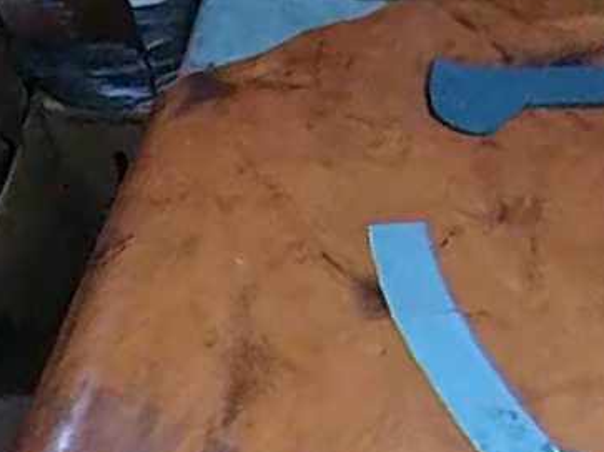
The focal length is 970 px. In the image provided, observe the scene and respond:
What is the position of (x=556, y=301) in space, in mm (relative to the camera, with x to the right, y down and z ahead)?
(123, 37, 470)

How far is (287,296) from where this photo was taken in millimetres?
470

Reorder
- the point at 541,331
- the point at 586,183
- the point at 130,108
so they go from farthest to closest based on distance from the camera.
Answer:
1. the point at 130,108
2. the point at 586,183
3. the point at 541,331

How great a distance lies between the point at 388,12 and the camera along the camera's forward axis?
1.997ft

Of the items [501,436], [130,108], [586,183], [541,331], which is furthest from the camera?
[130,108]

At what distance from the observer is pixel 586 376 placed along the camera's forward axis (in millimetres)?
438

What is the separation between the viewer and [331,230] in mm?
497

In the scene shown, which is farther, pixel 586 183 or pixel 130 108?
pixel 130 108

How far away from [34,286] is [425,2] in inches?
41.23

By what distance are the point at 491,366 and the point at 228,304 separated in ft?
0.41

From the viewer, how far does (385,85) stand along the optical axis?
56.4 cm

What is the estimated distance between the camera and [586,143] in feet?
1.77

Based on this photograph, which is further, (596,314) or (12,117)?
(12,117)

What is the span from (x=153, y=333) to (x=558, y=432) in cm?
18.5

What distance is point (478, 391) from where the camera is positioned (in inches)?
17.09

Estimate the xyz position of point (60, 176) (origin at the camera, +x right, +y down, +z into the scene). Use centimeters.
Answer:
(-38.2, -7.8, 152.9)

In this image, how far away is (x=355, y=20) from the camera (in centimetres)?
59.2

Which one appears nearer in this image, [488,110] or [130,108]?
[488,110]

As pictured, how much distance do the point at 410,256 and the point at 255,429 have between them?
0.406ft

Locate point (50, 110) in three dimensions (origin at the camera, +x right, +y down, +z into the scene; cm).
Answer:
(-39.5, -18.2, 152.3)

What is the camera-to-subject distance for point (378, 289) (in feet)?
1.54

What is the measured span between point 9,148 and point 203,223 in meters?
1.10

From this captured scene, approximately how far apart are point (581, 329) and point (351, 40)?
225 millimetres
